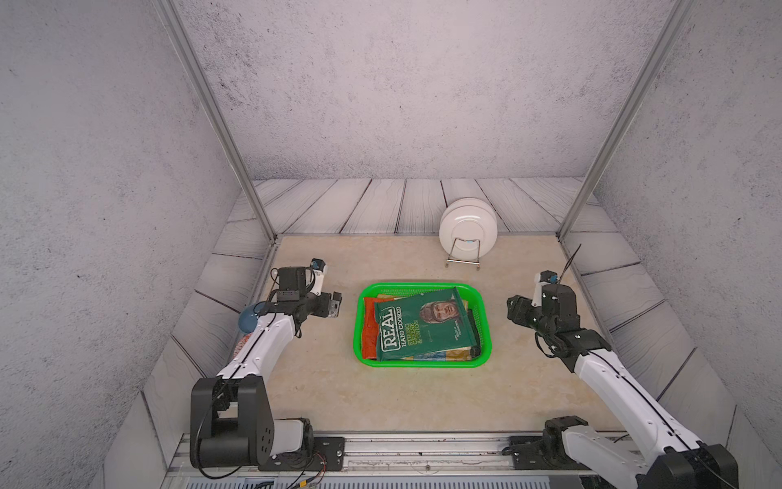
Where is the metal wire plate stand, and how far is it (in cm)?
(477, 263), 110.8 cm
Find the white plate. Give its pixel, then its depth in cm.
(468, 227), 104.7 cm
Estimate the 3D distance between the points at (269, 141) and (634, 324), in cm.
123.9
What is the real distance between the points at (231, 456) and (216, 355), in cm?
58.3
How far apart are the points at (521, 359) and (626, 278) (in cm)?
39.8
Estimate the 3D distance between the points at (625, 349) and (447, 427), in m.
0.600
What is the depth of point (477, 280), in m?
1.100
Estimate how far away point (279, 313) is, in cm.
60.7
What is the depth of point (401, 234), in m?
1.268
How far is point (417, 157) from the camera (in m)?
1.013
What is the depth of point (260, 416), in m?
0.430
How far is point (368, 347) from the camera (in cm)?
83.5
